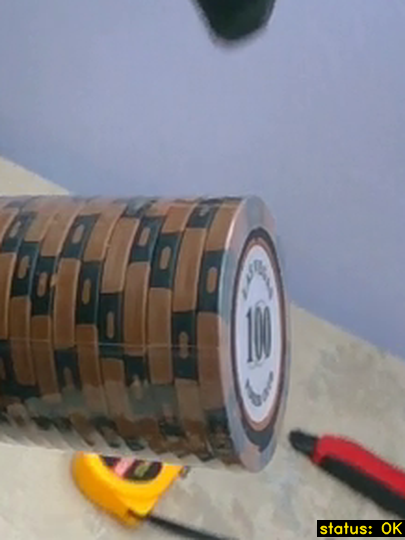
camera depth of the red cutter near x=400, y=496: 54 cm
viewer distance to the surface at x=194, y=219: 11 cm
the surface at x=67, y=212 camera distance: 11 cm
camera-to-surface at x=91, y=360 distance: 10 cm
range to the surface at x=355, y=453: 56 cm
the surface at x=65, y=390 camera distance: 11 cm
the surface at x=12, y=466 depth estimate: 44 cm
